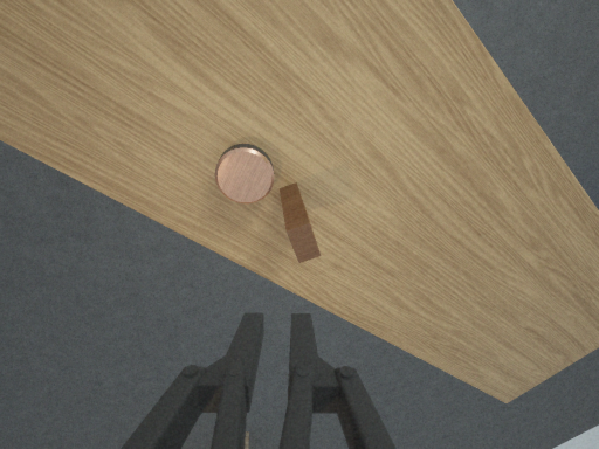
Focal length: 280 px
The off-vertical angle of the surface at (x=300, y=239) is 90°.
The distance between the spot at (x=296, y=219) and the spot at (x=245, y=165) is 11.4 centimeters.
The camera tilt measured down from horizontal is 60°.
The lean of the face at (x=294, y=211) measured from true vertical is 0°.
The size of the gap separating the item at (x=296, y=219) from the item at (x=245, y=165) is 1.7 centimeters.
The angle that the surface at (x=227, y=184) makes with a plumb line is 89°.
